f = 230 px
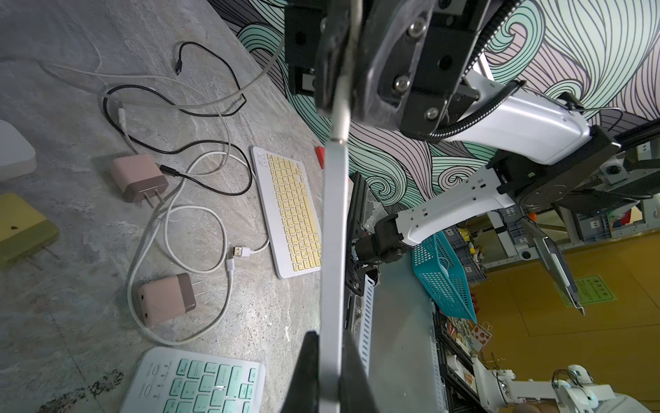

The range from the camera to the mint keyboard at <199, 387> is 0.259 m.
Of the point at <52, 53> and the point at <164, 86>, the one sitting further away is the point at <164, 86>.
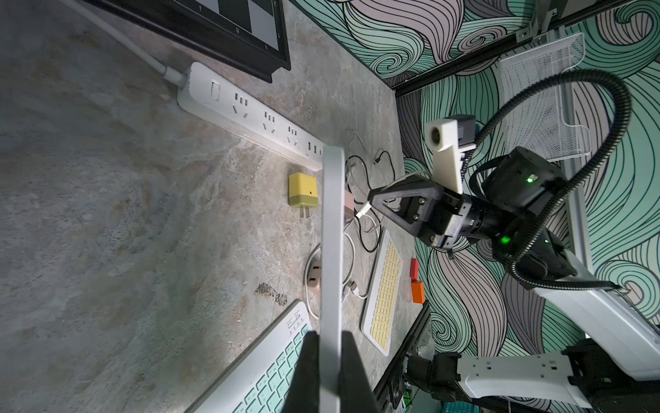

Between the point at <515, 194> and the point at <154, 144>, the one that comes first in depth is the point at <154, 144>.
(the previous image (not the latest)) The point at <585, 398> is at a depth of 0.628 m.
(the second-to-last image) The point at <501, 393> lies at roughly 0.833 m from the camera.
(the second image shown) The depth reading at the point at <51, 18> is 0.176 m.
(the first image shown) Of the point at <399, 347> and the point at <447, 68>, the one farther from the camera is the point at <399, 347>.
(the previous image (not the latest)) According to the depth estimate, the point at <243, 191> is 0.403 m from the camera.
